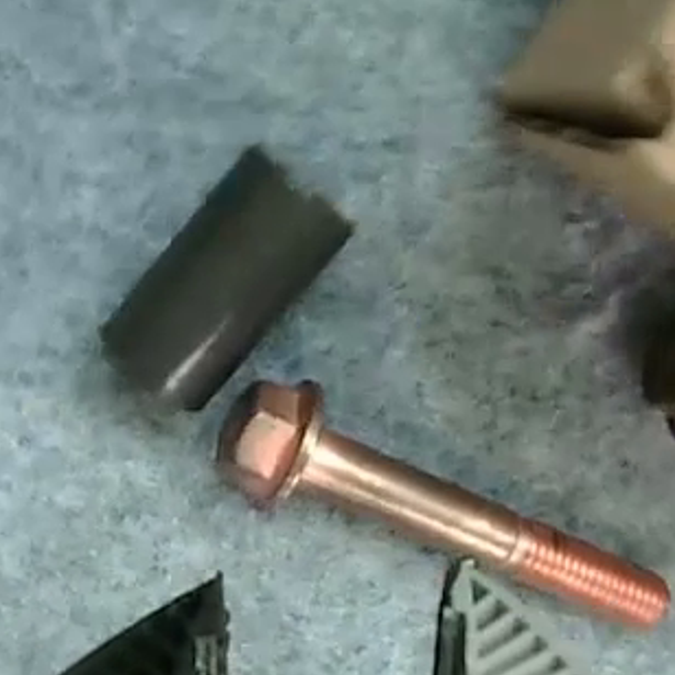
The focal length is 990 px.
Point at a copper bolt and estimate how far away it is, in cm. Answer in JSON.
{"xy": [441, 505], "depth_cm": 14.7}
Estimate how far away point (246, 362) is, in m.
0.146
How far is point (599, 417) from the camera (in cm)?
14.9
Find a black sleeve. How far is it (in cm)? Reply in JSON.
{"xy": [226, 277], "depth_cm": 12.7}
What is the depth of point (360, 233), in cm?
13.9
